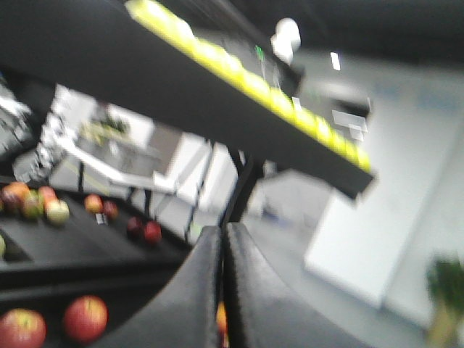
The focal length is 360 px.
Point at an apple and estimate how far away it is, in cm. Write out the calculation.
Position in the image: (85, 315)
Edges: (71, 304), (101, 333)
Span in pixels = sqrt((101 - 71)**2 + (333 - 304)**2) = 42 px
Actual span ~ 9.8 cm
Depth = focal length * actual span / span in pixels = 360 * 9.8 / 42 = 84.0 cm
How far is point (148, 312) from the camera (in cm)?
7.0
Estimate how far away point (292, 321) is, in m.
0.07
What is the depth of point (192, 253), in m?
0.10
